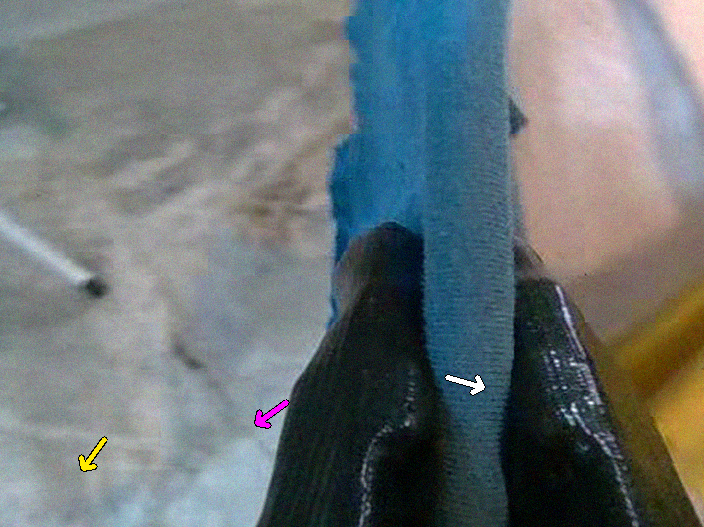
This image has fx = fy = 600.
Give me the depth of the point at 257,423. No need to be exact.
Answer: 85 cm or so.
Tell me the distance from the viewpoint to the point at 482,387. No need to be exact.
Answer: It's 6 cm away.
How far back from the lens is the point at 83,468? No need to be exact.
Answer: Depth: 83 cm.
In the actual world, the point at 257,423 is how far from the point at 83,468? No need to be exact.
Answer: Straight line: 23 cm.
